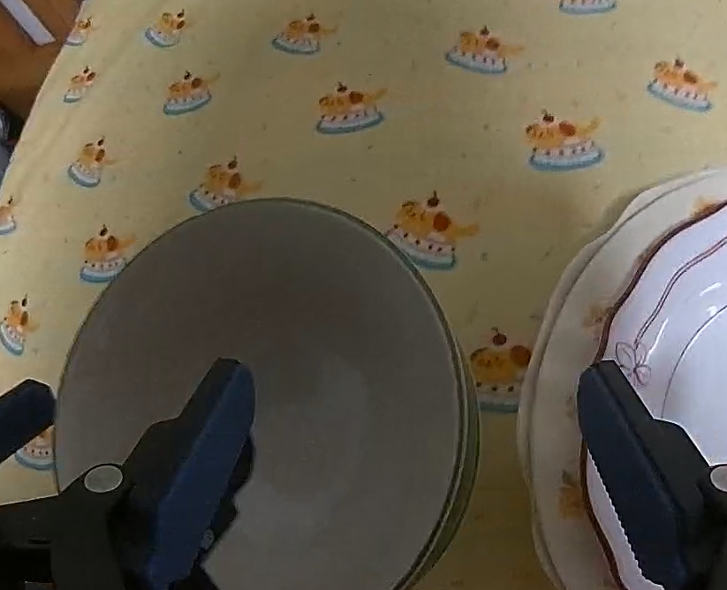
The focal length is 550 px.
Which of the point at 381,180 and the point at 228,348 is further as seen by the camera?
the point at 381,180

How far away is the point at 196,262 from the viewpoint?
0.16 m

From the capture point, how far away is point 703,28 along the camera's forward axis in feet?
0.82

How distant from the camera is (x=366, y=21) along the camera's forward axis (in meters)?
0.31

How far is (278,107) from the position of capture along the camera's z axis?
0.975 ft

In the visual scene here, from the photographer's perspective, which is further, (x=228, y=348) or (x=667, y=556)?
(x=228, y=348)

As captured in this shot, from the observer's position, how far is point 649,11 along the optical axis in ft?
0.86

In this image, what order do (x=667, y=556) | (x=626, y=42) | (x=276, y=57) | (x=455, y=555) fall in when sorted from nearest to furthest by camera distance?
1. (x=667, y=556)
2. (x=455, y=555)
3. (x=626, y=42)
4. (x=276, y=57)

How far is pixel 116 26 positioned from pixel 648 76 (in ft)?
1.29

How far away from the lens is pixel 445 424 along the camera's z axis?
4.92 inches

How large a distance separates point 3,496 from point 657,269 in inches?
13.97

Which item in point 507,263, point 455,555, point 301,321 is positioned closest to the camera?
point 301,321

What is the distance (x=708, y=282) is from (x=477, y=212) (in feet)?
0.36

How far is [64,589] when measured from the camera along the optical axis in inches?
2.28

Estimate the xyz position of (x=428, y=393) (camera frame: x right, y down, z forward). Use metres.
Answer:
(0.015, 0.024, 0.129)

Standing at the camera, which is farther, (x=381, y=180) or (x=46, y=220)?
(x=46, y=220)

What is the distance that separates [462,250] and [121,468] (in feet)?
0.61

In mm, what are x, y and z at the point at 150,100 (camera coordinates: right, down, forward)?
(-145, -125, 327)

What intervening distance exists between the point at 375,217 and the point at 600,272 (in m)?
0.11

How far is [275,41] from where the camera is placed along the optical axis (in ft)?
1.05

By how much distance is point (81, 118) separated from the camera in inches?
13.38

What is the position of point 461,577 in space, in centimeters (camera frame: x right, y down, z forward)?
(3.6, 11.5, 19.6)

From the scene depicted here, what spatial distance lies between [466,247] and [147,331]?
0.475 ft
